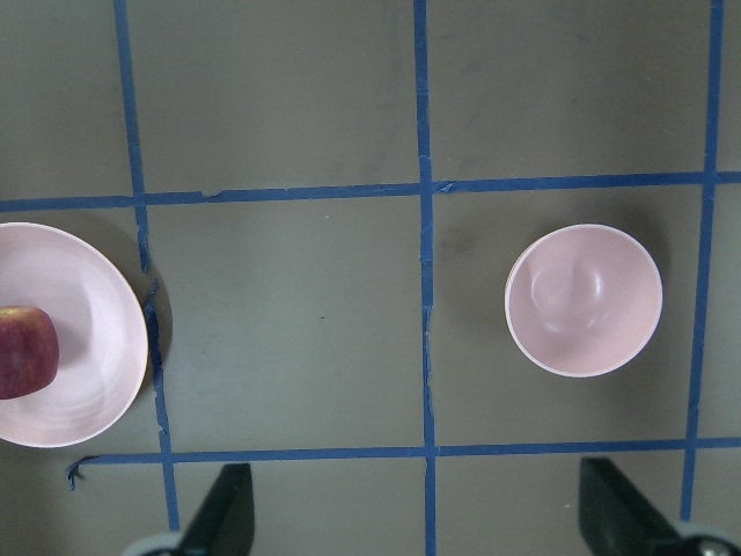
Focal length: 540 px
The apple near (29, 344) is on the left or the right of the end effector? left
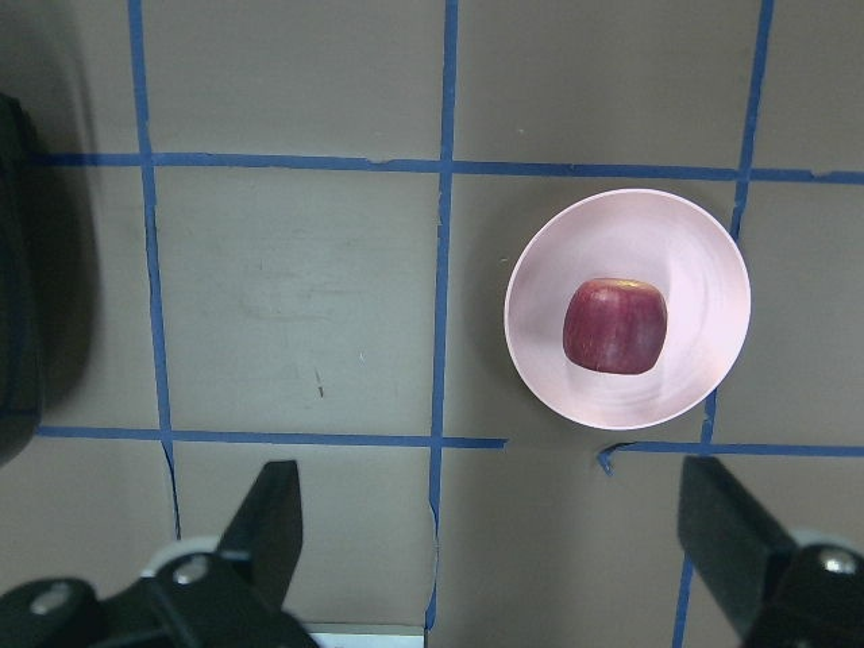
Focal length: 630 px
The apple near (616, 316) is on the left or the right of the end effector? right
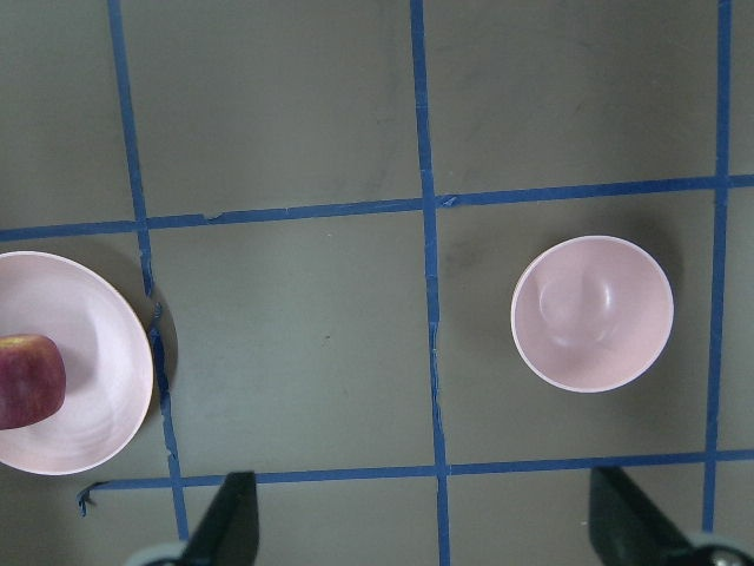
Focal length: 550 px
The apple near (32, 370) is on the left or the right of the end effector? left
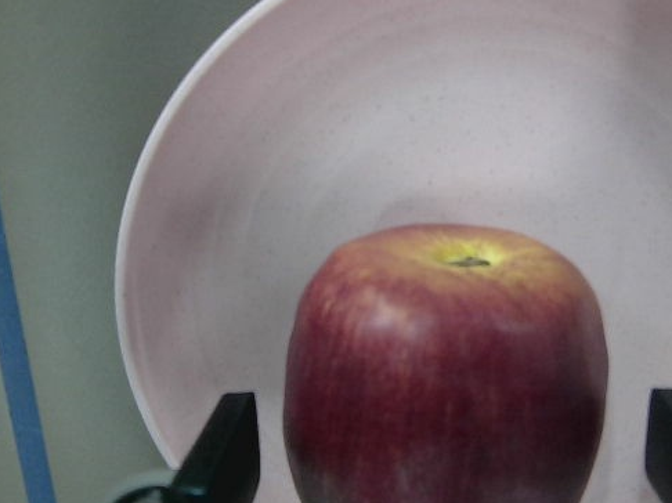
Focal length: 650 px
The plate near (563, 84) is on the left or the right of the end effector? right
